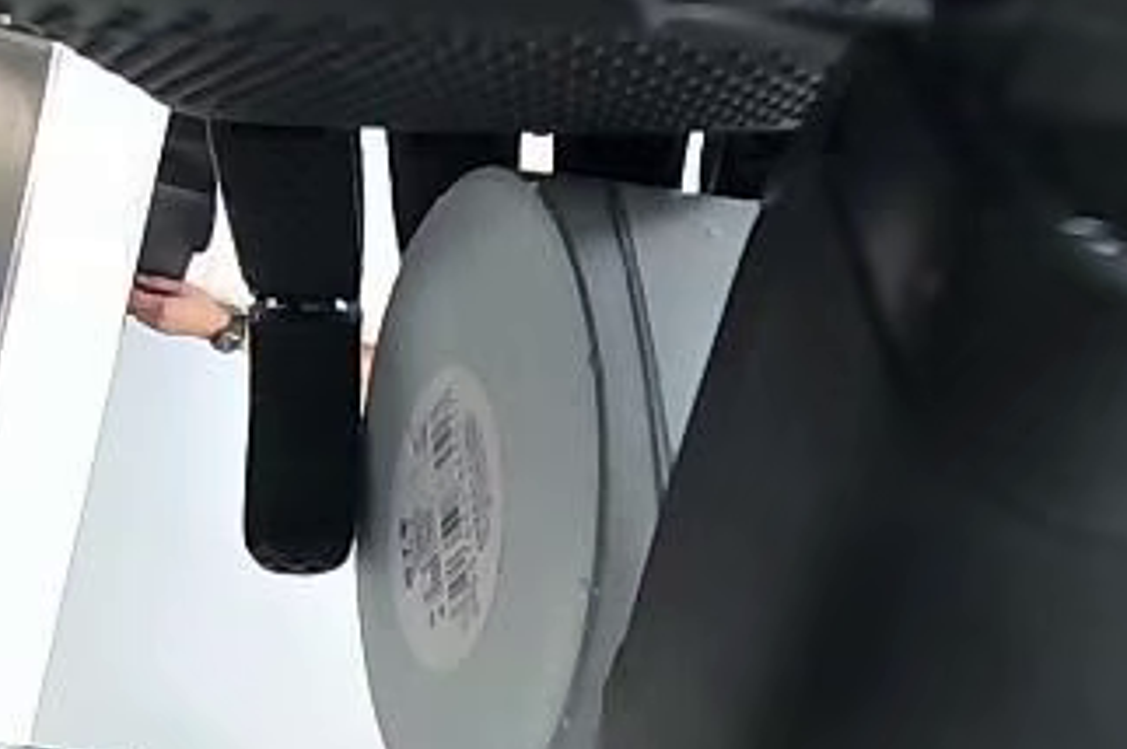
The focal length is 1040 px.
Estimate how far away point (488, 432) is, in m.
0.100
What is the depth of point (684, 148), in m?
0.117
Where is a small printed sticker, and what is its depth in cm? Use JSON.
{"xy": [453, 449], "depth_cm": 10.8}
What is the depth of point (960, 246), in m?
0.044
